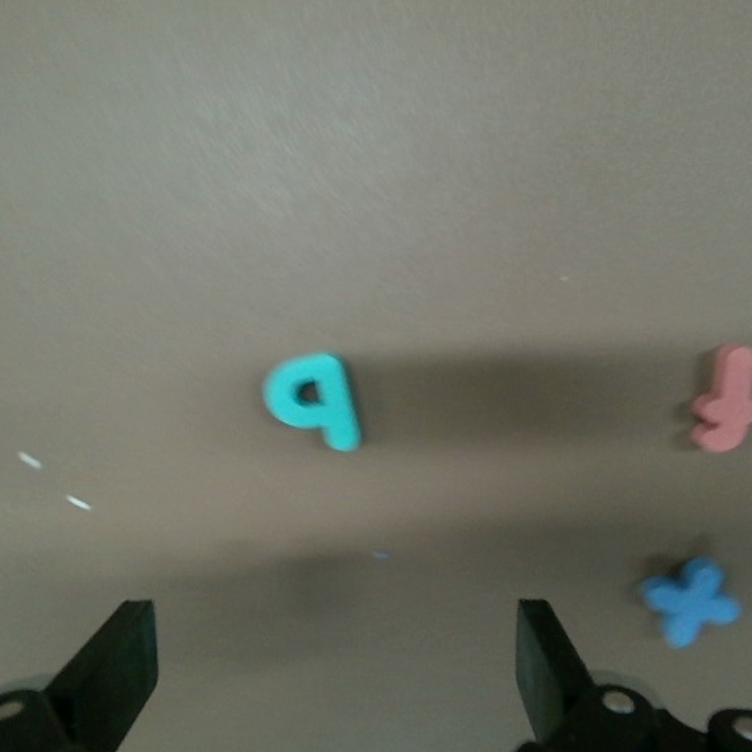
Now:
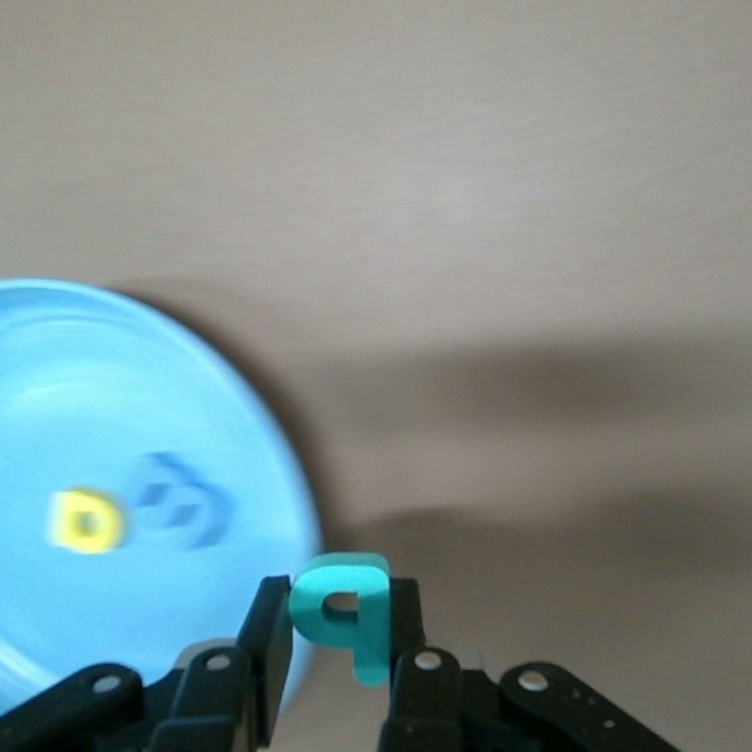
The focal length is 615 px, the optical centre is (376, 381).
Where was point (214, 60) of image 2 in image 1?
out of view
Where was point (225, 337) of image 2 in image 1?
out of view
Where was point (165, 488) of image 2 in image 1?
out of view
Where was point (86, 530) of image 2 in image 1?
out of view
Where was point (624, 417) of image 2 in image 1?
[115, 155]
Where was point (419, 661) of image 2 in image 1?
on the gripper
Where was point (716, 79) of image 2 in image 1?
out of view
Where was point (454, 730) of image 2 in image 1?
on the gripper
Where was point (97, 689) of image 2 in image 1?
on the gripper
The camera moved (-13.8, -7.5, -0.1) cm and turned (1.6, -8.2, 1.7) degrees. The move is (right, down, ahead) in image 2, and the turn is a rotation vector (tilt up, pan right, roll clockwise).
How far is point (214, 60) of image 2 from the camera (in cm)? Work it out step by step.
Same point in image 1: out of view, so can't triangulate
Estimated depth ≈ 20.9 cm
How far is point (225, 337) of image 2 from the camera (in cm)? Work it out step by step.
Same point in image 1: out of view, so can't triangulate
Estimated depth ≈ 22.4 cm
